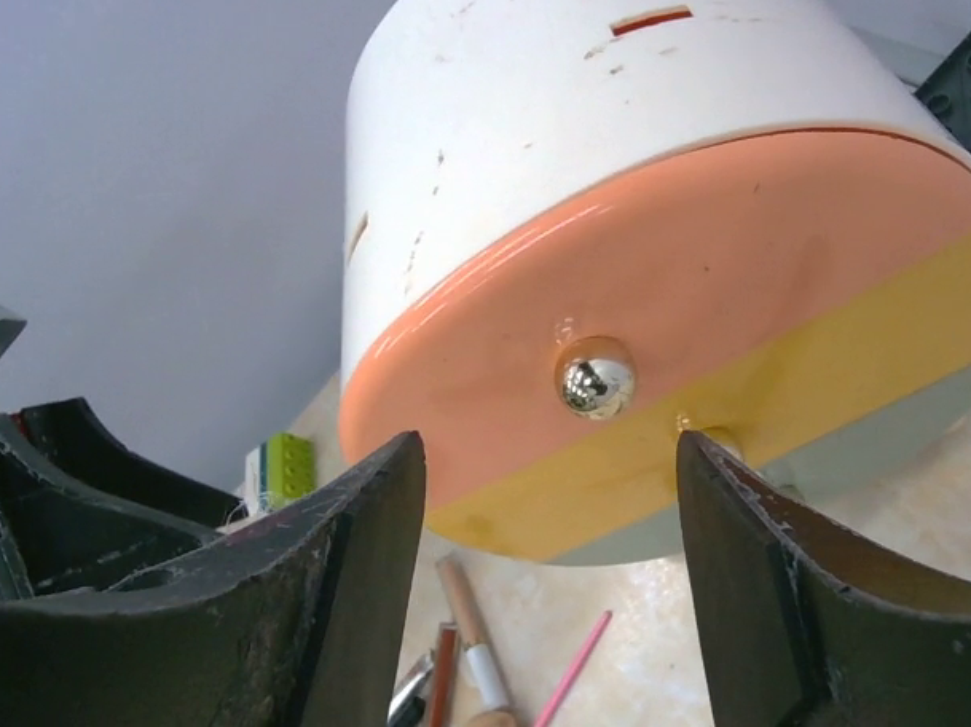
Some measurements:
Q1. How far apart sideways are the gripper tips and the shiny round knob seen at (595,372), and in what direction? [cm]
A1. The horizontal offset in the image from the tool tip to the shiny round knob seen at (595,372) is 1.1 cm to the right.

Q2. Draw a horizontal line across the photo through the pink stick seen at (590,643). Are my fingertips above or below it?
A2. In the photo, the fingertips are above the pink stick seen at (590,643).

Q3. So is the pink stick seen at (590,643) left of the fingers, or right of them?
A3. To reach the pink stick seen at (590,643), the hand has to go right.

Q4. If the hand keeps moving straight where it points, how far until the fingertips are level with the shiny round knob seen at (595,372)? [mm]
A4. The along-axis distance from the fingertips to the shiny round knob seen at (595,372) works out to 34 mm.

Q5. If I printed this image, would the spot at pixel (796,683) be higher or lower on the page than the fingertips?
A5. The spot at pixel (796,683) is lower in the image.

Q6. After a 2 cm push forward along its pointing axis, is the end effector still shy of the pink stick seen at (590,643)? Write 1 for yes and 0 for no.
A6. 1

